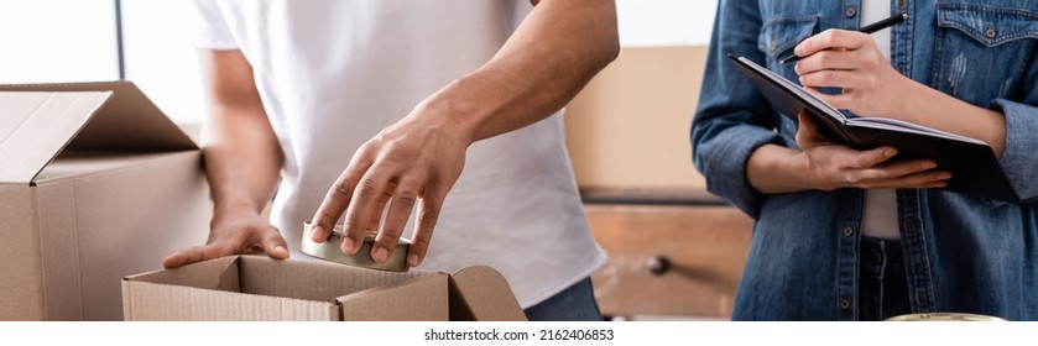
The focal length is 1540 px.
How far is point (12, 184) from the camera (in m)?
1.165
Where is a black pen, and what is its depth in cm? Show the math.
Location: (860, 30)
Endpoints: (778, 62), (907, 15)
Apparent size = sqrt((907 - 778)^2 + (62 - 15)^2) = 137 px
True size ≈ 12.5 cm
Depth = focal length * true size / apparent size = 1540 * 12.5 / 137 = 140.5 cm
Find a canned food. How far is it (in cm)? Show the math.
Location: (944, 318)
Endpoints: (887, 319), (1003, 320)
Apparent size = sqrt((1003 - 887)^2 + (320 - 319)^2) = 116 px
True size ≈ 8.8 cm
Depth = focal length * true size / apparent size = 1540 * 8.8 / 116 = 116.8 cm
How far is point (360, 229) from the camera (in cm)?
115.5
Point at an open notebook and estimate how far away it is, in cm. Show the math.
Location: (895, 134)
Endpoints: (729, 57), (1018, 195)
Apparent size = sqrt((1018 - 729)^2 + (195 - 57)^2) = 320 px
True size ≈ 28.6 cm
Depth = focal length * true size / apparent size = 1540 * 28.6 / 320 = 137.6 cm
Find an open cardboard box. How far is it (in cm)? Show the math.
Location: (316, 293)
Endpoints: (123, 289), (512, 297)
Apparent size = sqrt((512 - 123)^2 + (297 - 289)^2) = 389 px
True size ≈ 29.1 cm
Depth = focal length * true size / apparent size = 1540 * 29.1 / 389 = 115.2 cm
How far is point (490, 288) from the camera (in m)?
1.171
